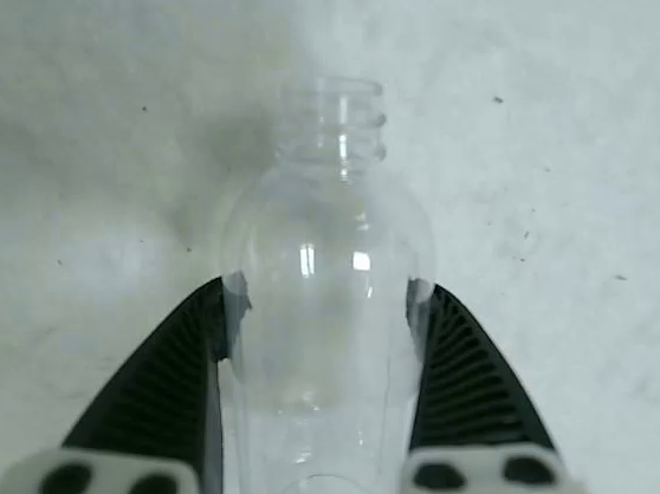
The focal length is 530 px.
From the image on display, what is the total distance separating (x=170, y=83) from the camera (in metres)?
0.126

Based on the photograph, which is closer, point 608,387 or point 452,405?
point 452,405

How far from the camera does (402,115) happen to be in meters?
0.132

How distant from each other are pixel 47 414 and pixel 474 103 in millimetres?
147

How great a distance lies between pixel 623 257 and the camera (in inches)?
5.92

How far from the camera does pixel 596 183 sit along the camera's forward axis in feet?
0.465

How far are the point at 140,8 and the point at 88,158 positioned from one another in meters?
0.038

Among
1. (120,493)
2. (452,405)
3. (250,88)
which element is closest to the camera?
(120,493)

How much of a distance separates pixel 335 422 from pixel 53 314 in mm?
83

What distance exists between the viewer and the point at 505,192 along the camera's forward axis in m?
0.141

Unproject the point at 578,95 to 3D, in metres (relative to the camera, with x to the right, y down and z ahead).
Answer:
(0.062, -0.038, 0.133)

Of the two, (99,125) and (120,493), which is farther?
(99,125)

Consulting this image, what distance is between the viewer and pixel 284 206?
0.446ft

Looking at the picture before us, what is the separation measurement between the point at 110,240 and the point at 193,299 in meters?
0.030

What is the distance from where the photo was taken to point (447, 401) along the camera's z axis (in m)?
0.096

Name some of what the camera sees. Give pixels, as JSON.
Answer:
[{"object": "clear bottle", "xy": [325, 252]}]

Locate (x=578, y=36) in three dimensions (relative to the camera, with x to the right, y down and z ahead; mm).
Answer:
(60, -51, 128)

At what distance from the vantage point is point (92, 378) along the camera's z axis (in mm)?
154
